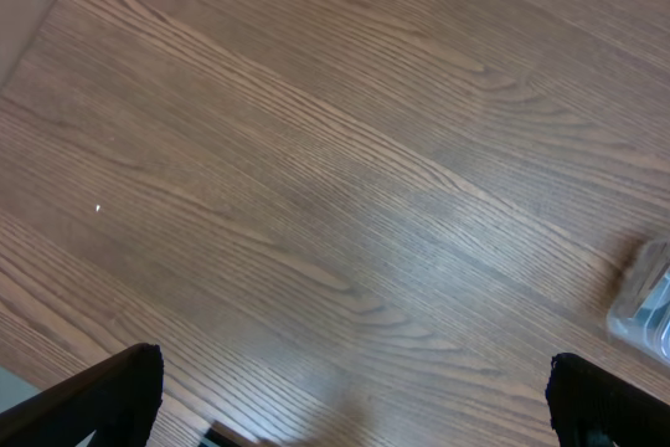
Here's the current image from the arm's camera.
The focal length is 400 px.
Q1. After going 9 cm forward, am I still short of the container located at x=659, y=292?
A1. Yes

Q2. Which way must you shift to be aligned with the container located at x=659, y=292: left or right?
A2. right

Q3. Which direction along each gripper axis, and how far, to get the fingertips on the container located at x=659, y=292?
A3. Right 27.3 cm, down 13.8 cm, forward 22.3 cm

